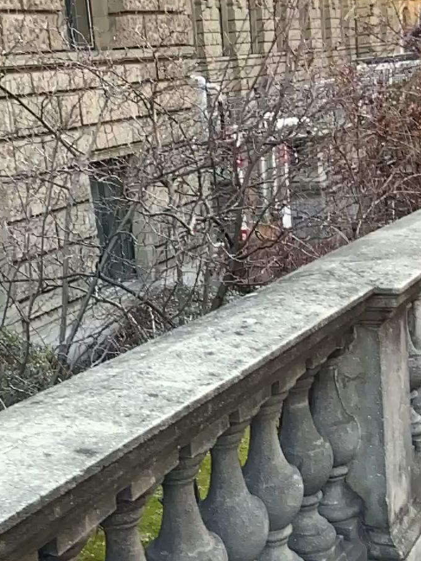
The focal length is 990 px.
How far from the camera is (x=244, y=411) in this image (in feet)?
8.11

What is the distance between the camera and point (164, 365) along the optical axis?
7.03ft

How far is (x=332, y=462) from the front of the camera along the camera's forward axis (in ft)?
10.3

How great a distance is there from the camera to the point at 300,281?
9.82ft

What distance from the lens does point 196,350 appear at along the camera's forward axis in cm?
225

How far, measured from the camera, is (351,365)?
322cm

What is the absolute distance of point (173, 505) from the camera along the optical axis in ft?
7.21
